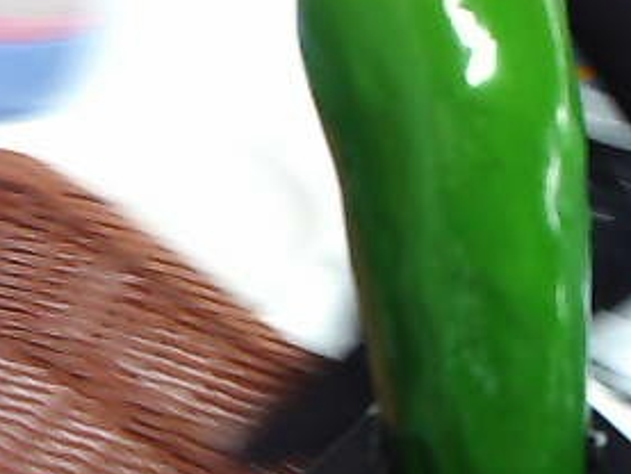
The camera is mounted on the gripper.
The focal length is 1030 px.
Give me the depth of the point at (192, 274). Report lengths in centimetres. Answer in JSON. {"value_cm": 41.0}
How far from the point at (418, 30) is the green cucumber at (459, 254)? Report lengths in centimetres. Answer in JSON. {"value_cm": 2.2}
